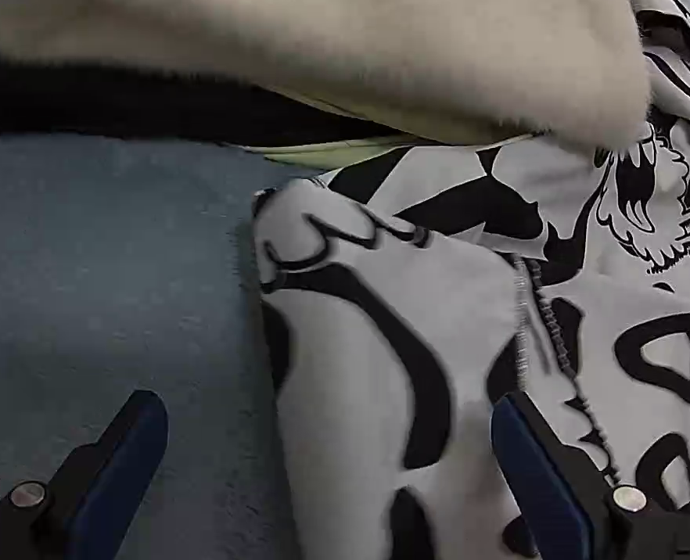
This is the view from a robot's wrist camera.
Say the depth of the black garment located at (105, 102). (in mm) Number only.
135
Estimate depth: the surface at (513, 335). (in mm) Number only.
130
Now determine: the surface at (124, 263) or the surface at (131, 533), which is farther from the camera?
surface at (124, 263)
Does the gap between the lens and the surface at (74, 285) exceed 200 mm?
No.
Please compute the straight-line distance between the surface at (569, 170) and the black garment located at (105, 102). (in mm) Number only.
168
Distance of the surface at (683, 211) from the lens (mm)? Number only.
220
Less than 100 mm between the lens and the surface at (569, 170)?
No.
